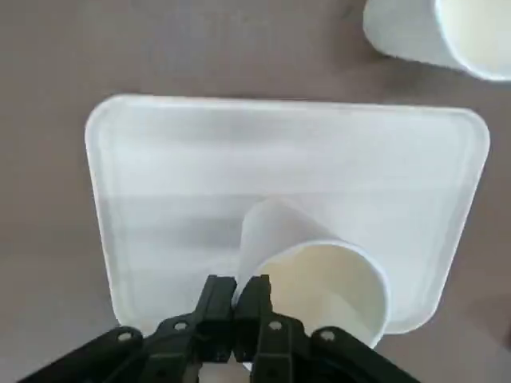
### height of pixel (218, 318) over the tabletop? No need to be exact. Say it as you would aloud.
fifteen centimetres

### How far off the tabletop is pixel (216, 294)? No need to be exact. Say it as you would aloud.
thirteen centimetres

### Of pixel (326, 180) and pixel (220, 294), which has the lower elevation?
pixel (326, 180)

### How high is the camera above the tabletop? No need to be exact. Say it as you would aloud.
twenty-four centimetres

